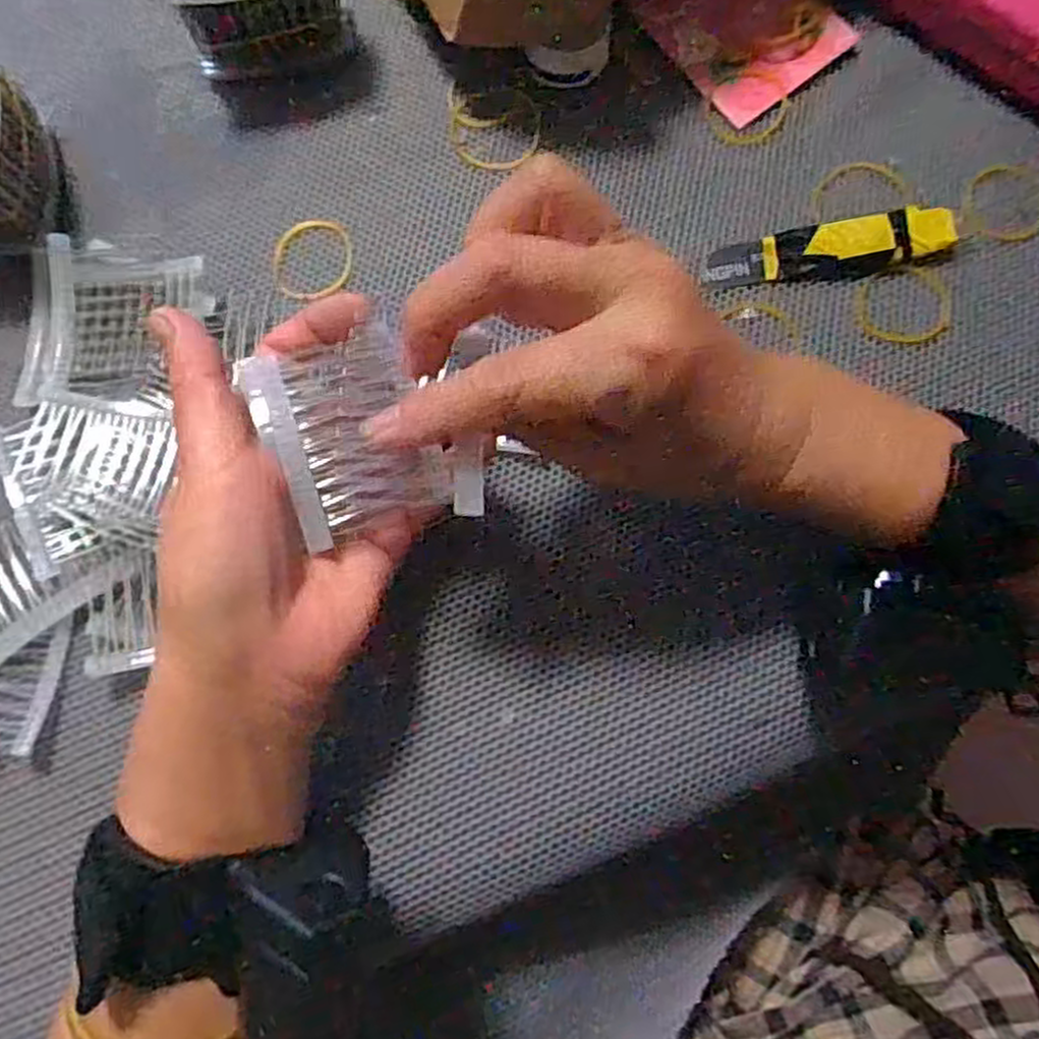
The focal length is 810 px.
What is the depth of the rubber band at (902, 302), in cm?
32.4
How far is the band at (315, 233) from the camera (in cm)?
33.0
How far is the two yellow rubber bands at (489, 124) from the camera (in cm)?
34.7
